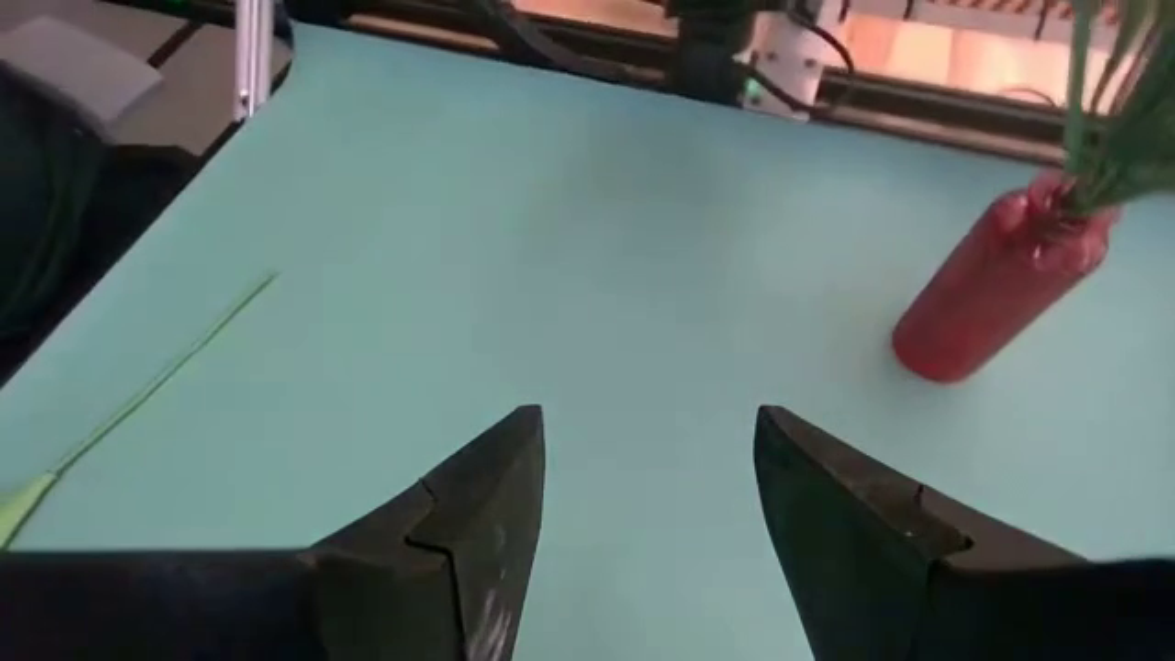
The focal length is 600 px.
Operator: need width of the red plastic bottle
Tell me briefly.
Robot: About 0.052 meters.
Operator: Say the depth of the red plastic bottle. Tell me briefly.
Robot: Looks like 0.267 meters.
